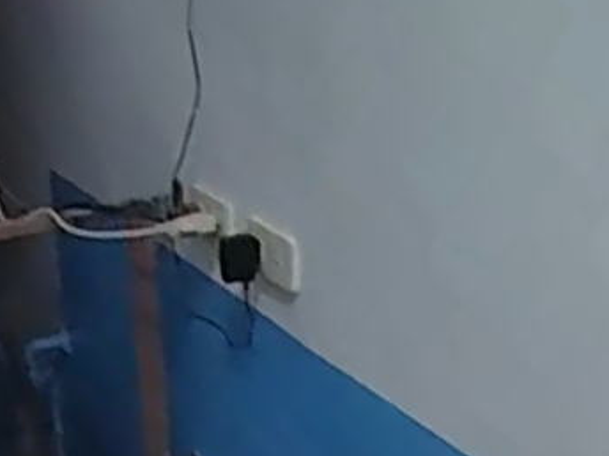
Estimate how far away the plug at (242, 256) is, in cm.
148.4
